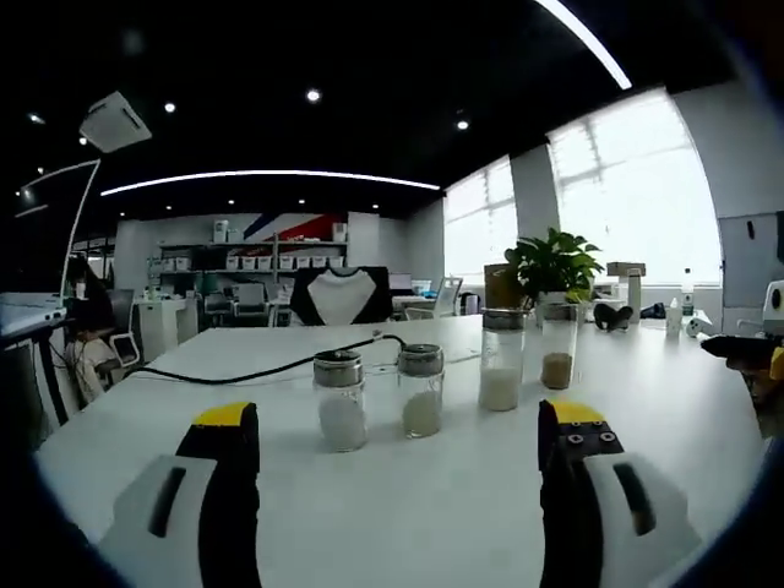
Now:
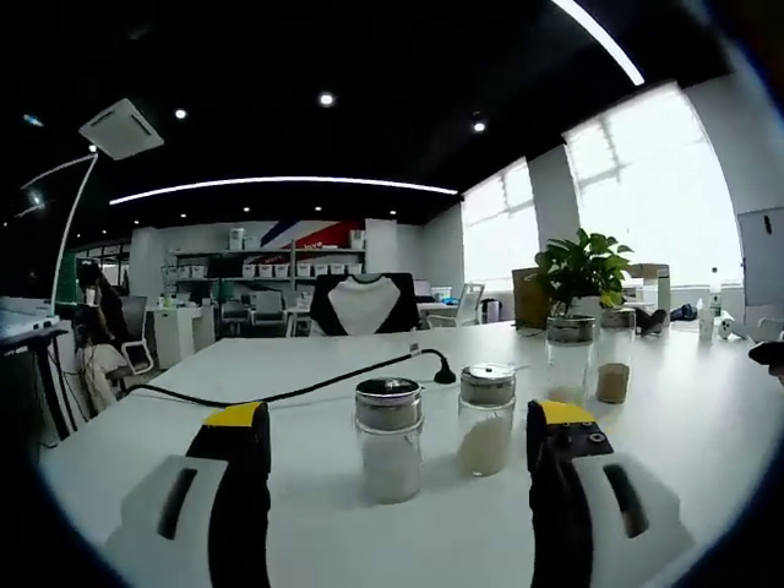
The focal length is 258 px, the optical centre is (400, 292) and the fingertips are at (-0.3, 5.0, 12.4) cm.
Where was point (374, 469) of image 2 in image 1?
[328, 424]
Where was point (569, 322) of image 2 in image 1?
[501, 313]
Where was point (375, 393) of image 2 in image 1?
[328, 360]
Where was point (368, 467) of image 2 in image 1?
[323, 422]
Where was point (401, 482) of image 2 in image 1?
[349, 435]
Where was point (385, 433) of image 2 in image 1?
[334, 389]
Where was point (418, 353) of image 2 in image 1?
[380, 338]
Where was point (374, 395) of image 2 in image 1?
[327, 361]
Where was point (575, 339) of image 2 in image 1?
[507, 328]
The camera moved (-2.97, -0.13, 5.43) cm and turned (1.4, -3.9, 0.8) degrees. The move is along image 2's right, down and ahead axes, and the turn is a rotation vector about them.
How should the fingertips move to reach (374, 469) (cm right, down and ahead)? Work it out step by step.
Match in image 1: (328, 424)
Lens distortion: too large to triangulate
Estimated depth ≈ 14.0 cm
Right of the camera ≈ -1.7 cm
Down from the camera ≈ 11.7 cm
From the fingertips = (right, down, depth) - fingertips = (-1.7, 11.7, 14.0) - (-0.3, 5.0, 12.4) = (-1.4, 6.7, 1.6) cm
Would the fingertips close on that exact spot? no
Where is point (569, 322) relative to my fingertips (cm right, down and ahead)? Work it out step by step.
Match in image 1: (501, 313)
Lens distortion: too large to triangulate
Estimated depth ≈ 20.4 cm
Right of the camera ≈ 15.9 cm
Down from the camera ≈ 2.9 cm
From the fingertips = (right, down, depth) - fingertips = (15.9, 2.9, 20.4) - (-0.3, 5.0, 12.4) = (16.2, -2.1, 8.0) cm
Would the fingertips close on that exact spot? no
